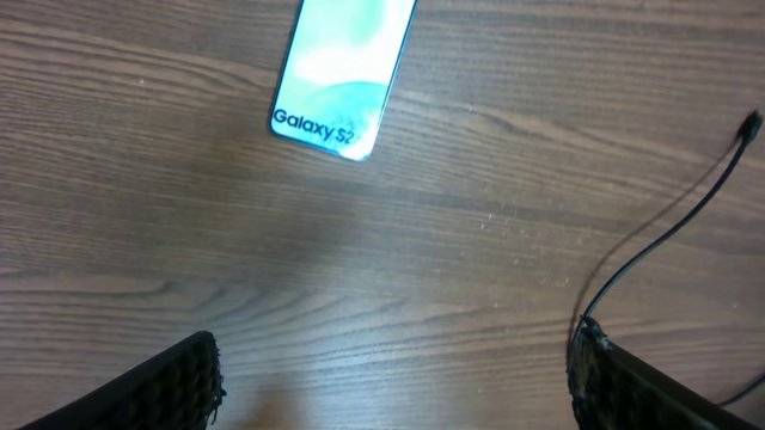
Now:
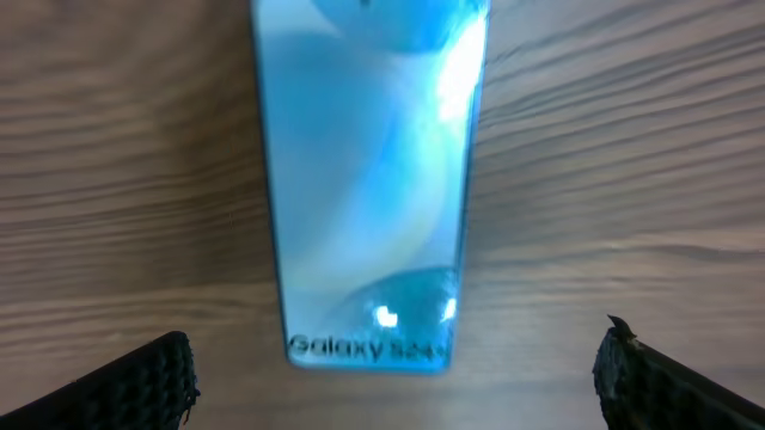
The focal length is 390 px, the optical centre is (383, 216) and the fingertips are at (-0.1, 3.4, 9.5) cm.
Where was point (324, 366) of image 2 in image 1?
[292, 137]
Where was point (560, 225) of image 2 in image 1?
[444, 86]
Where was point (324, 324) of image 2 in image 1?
[300, 107]
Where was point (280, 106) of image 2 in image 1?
out of view
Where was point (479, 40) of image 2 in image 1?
out of view
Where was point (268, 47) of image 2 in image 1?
out of view
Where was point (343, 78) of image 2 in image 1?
out of view
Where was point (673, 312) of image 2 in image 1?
[492, 160]
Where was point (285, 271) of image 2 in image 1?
[289, 65]
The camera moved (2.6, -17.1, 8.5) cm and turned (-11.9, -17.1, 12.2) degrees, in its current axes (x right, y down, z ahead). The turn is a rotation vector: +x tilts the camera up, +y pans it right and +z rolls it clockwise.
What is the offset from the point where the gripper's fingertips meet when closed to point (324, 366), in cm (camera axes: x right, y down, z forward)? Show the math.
Match in image 1: (292, 137)
Lens distortion: small
Without the rotation = (292, 137) rotated by (11.9, 17.1, -12.2) degrees = (384, 61)
Shift in y = 61 - 366 = -305 px
Pixels from centre = 61 - 216 = -155 px
Depth = (focal length · move down - pixels from centre · move ahead) / shift = (390 · (-17.1) - (-155) · 8.5) / (-305) = (-6669 - (-1317.5)) / (-305) = -5351.5 / (-305) = 17.5 cm
Right of the camera = (x - centre x) · depth / focal length = (324 - 383) · 17.5 / 390 = -2.6 cm
Down from the camera = (y - centre y) · depth / focal length = (366 - 216) · 17.5 / 390 = 6.7 cm
From the fingertips = (right, down, depth) - fingertips = (-2.6, 6.7, 17.5) - (-0.1, 3.4, 9.5) = (-2.5, 3.3, 8.0) cm
Would the fingertips close on that exact spot? no
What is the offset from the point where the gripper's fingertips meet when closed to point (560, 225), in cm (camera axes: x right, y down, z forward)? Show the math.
Match in image 1: (444, 86)
Lens distortion: small
Without the rotation = (444, 86) rotated by (11.9, 17.1, -12.2) degrees = (540, -56)
Shift in y = -56 - 225 = -281 px
Pixels from centre = -56 - 216 = -272 px
Depth = (focal length · move down - pixels from centre · move ahead) / shift = (390 · (-17.1) - (-272) · 8.5) / (-281) = (-6669 - (-2312)) / (-281) = -4357 / (-281) = 15.5 cm
Right of the camera = (x - centre x) · depth / focal length = (560 - 383) · 15.5 / 390 = 7.0 cm
Down from the camera = (y - centre y) · depth / focal length = (225 - 216) · 15.5 / 390 = 0.4 cm
From the fingertips = (right, down, depth) - fingertips = (7.0, 0.4, 15.5) - (-0.1, 3.4, 9.5) = (7.1, -3.0, 6.0) cm
Would the fingertips close on that exact spot? no
